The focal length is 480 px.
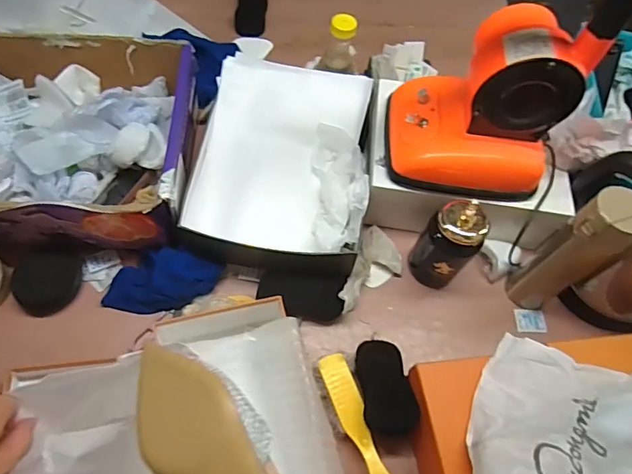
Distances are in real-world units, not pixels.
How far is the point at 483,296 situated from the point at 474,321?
4.3 cm

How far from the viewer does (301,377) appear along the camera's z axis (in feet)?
1.877

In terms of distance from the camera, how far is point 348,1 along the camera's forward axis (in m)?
1.068

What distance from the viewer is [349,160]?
721mm

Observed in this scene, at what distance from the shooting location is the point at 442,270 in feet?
2.259

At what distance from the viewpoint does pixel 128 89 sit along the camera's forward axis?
0.811 metres

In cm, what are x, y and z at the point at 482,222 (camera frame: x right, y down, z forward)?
(21.7, -1.9, 63.8)

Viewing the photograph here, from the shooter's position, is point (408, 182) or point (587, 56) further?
point (408, 182)

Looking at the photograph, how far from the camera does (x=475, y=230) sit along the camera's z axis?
2.103ft

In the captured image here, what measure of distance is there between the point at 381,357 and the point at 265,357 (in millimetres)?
157

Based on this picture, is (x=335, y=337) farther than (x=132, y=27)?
No

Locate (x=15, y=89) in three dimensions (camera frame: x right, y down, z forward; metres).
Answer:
(-0.507, -0.249, 0.772)

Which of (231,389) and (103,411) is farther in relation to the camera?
(103,411)

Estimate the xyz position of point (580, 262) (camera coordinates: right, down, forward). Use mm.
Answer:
(341, 33, 637)

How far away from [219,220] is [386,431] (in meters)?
0.375

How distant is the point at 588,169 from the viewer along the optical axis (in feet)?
2.301

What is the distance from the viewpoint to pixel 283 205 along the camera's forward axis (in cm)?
74.6

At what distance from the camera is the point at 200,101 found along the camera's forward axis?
0.831 m

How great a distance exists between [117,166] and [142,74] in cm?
17.6

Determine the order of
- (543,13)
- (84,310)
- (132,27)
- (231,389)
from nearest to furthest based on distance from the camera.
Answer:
1. (231,389)
2. (543,13)
3. (84,310)
4. (132,27)

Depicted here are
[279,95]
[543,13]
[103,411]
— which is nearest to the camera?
[103,411]

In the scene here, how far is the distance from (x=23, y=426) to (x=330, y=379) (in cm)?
36.1

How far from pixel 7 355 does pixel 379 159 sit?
599 millimetres
